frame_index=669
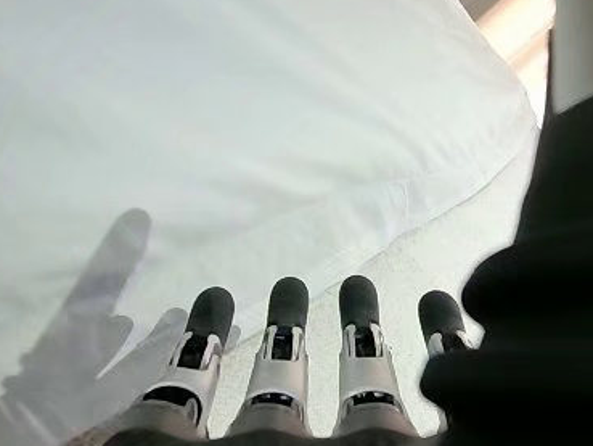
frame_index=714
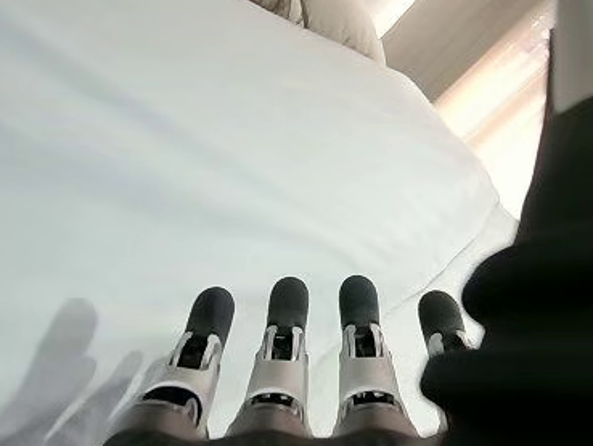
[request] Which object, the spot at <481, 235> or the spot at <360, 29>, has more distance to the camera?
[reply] The spot at <360, 29>
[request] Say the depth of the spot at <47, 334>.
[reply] 8.5 inches
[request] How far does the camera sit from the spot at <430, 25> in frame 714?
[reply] 92.1 inches
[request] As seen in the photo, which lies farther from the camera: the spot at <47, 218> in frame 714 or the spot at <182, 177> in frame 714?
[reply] The spot at <182, 177> in frame 714
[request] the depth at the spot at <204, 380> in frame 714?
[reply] 3.9 inches
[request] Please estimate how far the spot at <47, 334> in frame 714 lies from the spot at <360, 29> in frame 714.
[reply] 51.7 inches
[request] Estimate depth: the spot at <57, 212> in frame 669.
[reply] 7.6 inches
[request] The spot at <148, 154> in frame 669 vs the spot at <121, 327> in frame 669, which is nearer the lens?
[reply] The spot at <121, 327> in frame 669
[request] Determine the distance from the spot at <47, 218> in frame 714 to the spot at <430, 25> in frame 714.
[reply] 96.0 inches
